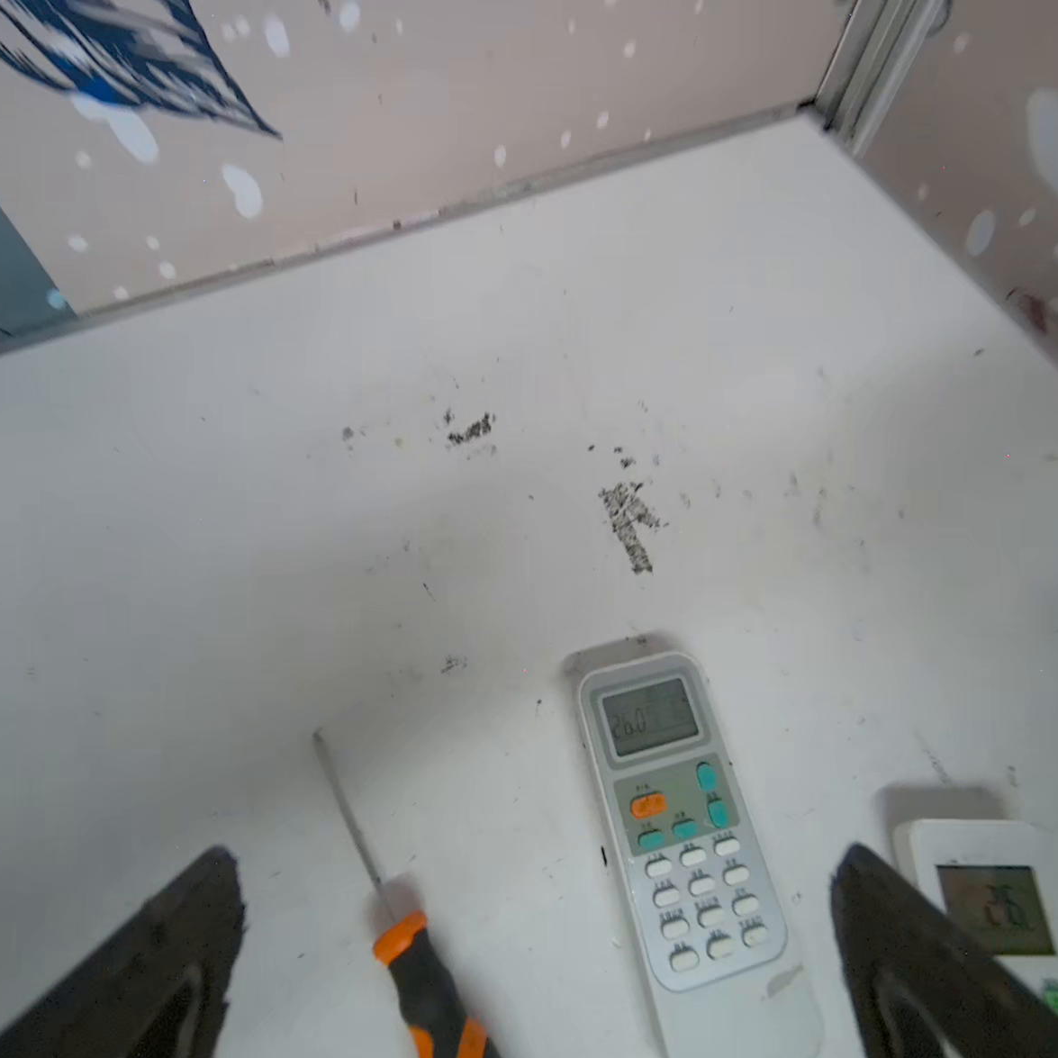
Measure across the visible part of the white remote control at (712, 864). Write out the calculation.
Physical span ≈ 5.5 cm
Opposite edges: (623, 890), (762, 851)
Apparent span = √((762 − 623)² + (890 − 851)²) = 144 px
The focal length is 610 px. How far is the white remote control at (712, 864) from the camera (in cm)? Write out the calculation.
Distance from the camera = focal length × physical span / apparent span = 610 × 5.5 / 144 = 23.3 cm
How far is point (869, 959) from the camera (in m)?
0.085
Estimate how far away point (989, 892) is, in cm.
22.5
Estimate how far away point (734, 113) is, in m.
0.466
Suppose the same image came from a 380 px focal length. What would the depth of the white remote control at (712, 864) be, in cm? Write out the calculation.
Distance from the camera = focal length × physical span / apparent span = 380 × 5.5 / 144 = 14.5 cm
